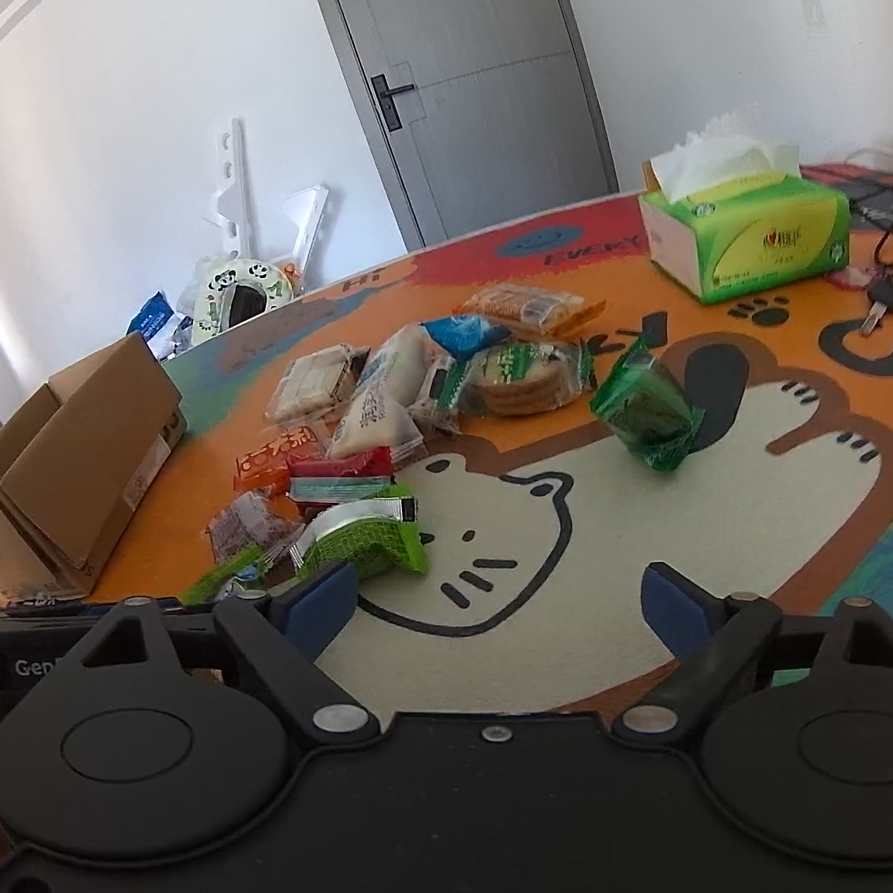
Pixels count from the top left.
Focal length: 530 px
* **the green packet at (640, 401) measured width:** 1.3 inches.
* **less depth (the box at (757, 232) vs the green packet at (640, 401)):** The green packet.
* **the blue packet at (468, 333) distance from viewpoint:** 12.4 inches.
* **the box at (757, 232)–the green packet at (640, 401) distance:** 7.0 inches.
